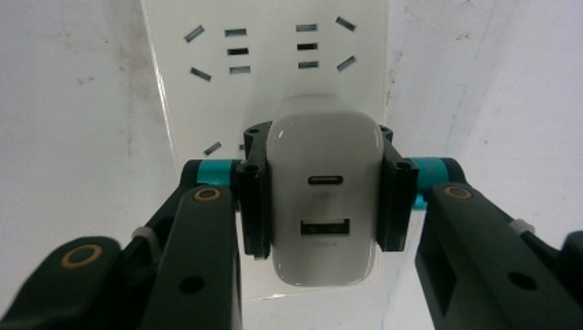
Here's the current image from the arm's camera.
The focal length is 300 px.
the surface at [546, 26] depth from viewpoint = 0.143 m.
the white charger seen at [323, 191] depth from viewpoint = 0.087 m.
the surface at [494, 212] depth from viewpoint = 0.066 m.
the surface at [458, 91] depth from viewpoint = 0.149 m.
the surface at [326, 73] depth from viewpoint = 0.112 m.
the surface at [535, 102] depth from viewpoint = 0.155 m.
